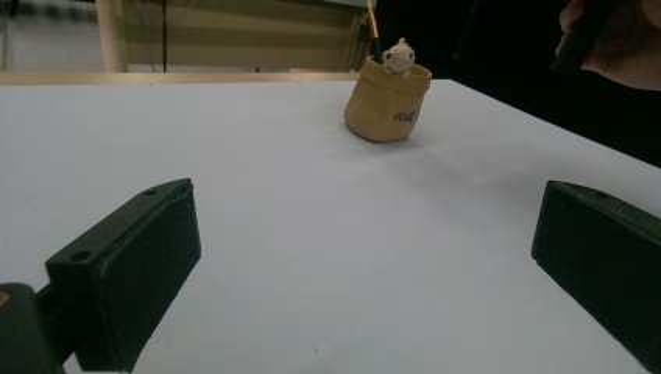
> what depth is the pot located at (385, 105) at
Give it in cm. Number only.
34.8
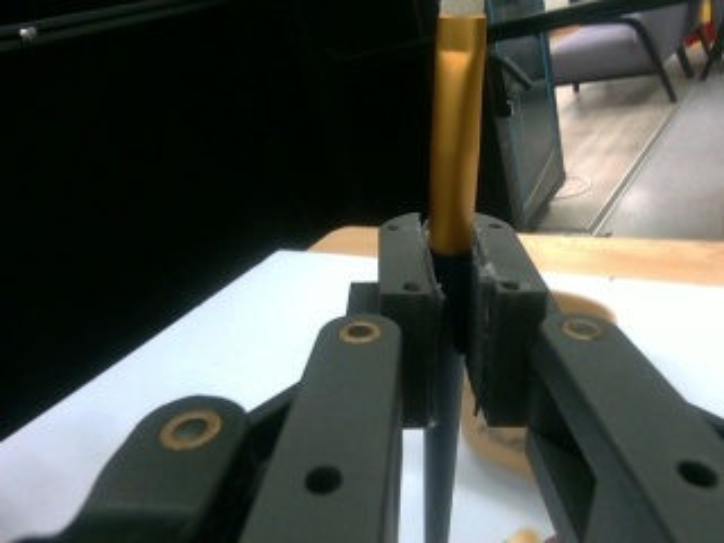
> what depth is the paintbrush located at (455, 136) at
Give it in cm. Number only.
9.1
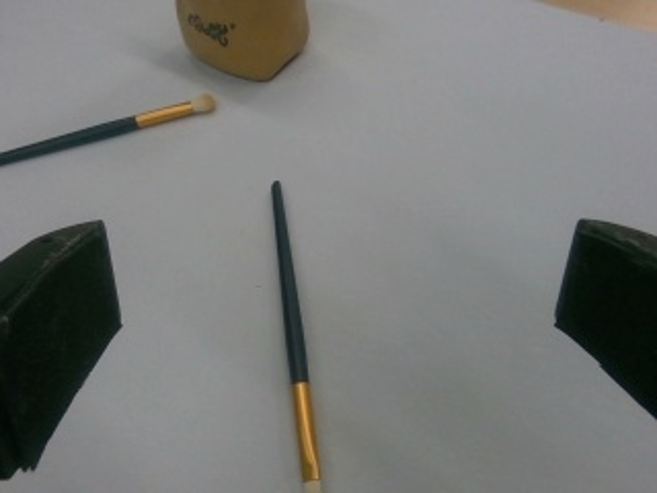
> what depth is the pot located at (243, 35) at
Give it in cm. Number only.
26.0
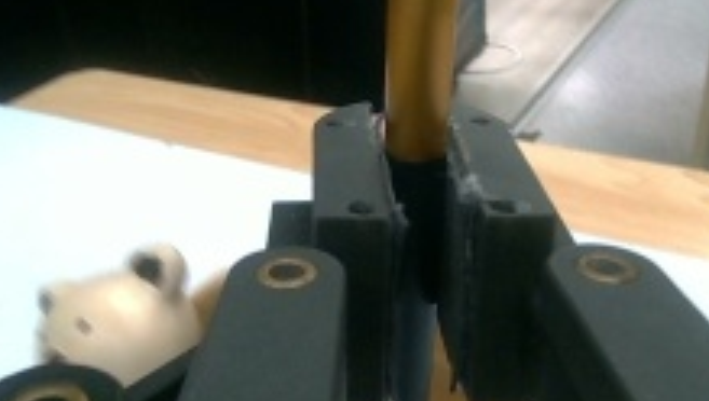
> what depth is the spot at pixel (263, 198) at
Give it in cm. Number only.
32.6
